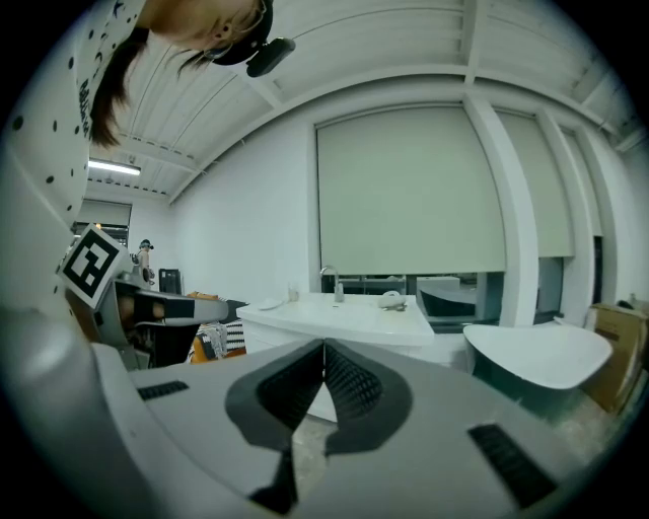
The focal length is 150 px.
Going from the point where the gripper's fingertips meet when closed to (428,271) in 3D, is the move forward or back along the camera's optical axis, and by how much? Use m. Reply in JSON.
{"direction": "forward", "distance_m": 0.596}

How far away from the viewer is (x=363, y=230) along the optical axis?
82.8cm

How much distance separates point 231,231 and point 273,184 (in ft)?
1.75

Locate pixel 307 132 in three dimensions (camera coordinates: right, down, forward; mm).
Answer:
(-114, -828, 828)

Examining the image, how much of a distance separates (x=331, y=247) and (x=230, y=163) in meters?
1.24

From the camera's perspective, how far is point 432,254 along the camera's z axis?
689mm

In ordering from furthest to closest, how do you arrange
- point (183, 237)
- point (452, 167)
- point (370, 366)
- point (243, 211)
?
point (183, 237), point (243, 211), point (452, 167), point (370, 366)

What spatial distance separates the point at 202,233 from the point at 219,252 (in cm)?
44.7

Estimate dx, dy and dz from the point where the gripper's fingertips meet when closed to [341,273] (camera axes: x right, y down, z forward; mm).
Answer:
(102, 31, 800)

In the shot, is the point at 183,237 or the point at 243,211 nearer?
the point at 243,211

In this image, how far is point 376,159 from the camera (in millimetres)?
743

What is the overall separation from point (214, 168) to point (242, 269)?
1177 millimetres

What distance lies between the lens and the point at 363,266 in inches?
33.36

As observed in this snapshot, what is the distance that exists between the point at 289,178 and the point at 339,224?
0.43 meters

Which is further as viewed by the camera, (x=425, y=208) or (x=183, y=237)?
(x=183, y=237)

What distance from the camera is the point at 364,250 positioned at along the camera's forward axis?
0.84 m

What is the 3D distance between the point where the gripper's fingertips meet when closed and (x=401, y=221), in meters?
0.79

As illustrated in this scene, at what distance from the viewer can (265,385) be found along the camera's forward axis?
55 millimetres

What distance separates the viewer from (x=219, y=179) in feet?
3.99

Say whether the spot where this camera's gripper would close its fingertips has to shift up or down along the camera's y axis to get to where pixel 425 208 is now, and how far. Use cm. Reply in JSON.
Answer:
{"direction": "up", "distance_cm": 31.2}

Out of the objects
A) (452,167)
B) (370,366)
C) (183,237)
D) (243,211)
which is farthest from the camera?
(183,237)

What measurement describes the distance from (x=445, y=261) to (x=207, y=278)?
1972 millimetres

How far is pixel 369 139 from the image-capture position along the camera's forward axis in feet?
2.42

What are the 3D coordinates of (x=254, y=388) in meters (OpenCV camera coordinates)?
(-0.030, 0.054, 0.049)

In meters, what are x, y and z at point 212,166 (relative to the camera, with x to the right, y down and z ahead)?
(-1.223, -1.003, 1.289)

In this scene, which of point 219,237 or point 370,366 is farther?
point 219,237

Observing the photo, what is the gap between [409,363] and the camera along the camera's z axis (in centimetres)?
6.9
